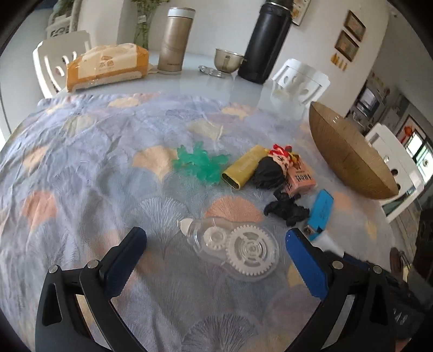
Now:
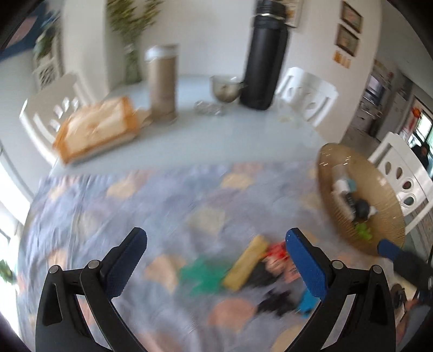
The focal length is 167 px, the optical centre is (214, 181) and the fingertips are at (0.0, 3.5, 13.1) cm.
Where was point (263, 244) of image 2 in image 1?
[265, 150]
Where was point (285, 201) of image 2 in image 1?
[281, 135]
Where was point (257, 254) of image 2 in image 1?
[259, 157]
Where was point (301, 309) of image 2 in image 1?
[312, 225]
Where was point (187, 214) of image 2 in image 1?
[187, 122]
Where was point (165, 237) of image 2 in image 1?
[162, 134]
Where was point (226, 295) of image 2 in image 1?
[227, 191]
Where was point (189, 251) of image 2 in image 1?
[188, 146]
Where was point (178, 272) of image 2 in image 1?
[172, 161]
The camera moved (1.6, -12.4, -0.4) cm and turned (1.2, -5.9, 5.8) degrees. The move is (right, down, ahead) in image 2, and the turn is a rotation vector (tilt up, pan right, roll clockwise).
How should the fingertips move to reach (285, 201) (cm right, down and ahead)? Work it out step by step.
Match in image 1: (281, 135)
Lens distortion: too large to triangulate
Depth ≈ 26.7 cm
Right of the camera ≈ 12.1 cm
Down from the camera ≈ 3.5 cm
Offset = (right, down, depth) − fingertips = (12.1, 3.5, 26.7) − (0.0, 3.5, 13.1) = (12.1, 0.0, 13.6) cm
Would closing now pinch that exact spot? no
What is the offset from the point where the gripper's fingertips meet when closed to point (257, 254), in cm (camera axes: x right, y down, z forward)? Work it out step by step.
Match in image 1: (259, 157)
Lens distortion: too large to triangulate
Depth ≈ 18.8 cm
Right of the camera ≈ 5.4 cm
Down from the camera ≈ 9.2 cm
Offset = (right, down, depth) − fingertips = (5.4, 9.2, 18.8) − (0.0, 3.5, 13.1) = (5.4, 5.7, 5.7) cm
Would closing now pinch that exact spot? no
